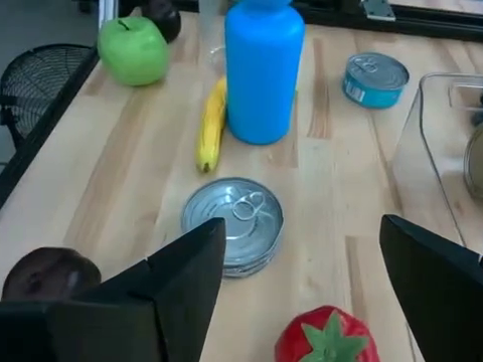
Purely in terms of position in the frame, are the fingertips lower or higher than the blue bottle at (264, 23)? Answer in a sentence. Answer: The fingertips are lower in the frame.
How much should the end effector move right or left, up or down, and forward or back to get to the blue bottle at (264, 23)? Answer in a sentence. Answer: The end effector reaches the blue bottle with its fingertips after moving 2.4 cm to the left, 8.1 cm up and 20.5 cm forward.
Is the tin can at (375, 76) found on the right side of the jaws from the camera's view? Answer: Yes.
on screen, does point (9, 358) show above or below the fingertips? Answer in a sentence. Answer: In the shot, point (9, 358) is below the fingertips.
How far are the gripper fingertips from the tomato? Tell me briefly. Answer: Straight-line range from the fingertips to the tomato: 11.8 cm.
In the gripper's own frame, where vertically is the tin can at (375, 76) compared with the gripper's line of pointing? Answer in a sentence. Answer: The TCP, moving up or down in the tool frame to center on the tin can at (375, 76), needs to go 2.9 cm up.
